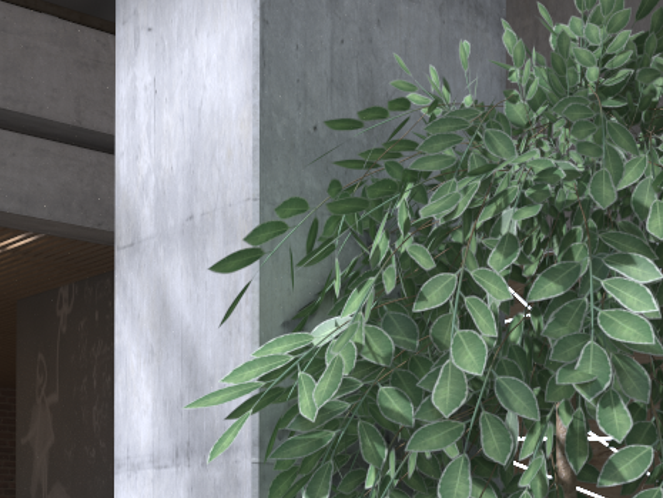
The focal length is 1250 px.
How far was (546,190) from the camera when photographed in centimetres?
134

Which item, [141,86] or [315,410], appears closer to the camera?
[315,410]

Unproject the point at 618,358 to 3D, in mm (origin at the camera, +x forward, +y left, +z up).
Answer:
(1310, -302, -111)

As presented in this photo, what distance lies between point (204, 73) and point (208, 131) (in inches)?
3.5

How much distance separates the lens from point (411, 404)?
1.46 meters

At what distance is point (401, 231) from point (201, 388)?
1.51 ft

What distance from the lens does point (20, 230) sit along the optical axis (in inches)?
302

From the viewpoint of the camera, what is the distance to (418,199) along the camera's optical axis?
177cm

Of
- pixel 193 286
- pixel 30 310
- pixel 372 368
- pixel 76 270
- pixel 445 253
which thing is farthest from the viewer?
pixel 30 310

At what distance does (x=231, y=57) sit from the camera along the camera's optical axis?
6.27 ft

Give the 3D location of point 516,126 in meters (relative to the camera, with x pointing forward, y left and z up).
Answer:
(1.69, -0.24, 0.16)

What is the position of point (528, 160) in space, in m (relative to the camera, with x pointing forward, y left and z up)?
(1.38, -0.21, 0.09)

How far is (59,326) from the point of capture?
9.27 meters

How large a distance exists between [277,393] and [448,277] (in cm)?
32

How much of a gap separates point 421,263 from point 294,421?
0.23 meters

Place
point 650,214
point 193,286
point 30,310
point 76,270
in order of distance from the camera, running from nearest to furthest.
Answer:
point 650,214
point 193,286
point 76,270
point 30,310

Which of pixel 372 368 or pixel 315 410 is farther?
pixel 372 368

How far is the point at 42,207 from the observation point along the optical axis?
7.35m

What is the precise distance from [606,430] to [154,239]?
3.24 ft

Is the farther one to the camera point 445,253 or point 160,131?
point 160,131

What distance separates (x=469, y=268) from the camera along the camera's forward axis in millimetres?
1338

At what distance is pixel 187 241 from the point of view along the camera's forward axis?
195 cm

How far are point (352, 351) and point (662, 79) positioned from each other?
0.53 m
